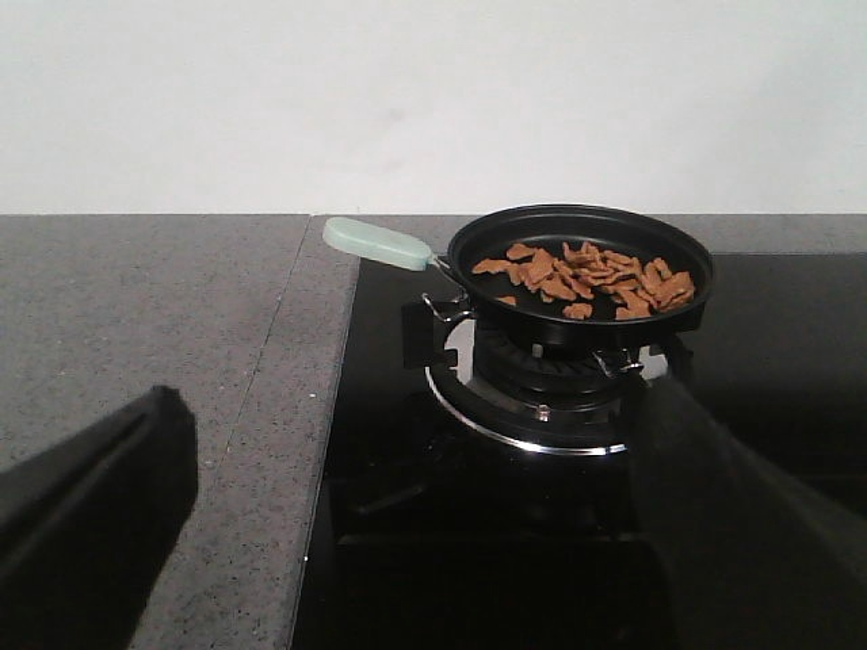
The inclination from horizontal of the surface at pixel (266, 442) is 0 degrees.
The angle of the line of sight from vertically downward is 56 degrees.
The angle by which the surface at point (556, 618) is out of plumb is 89 degrees.
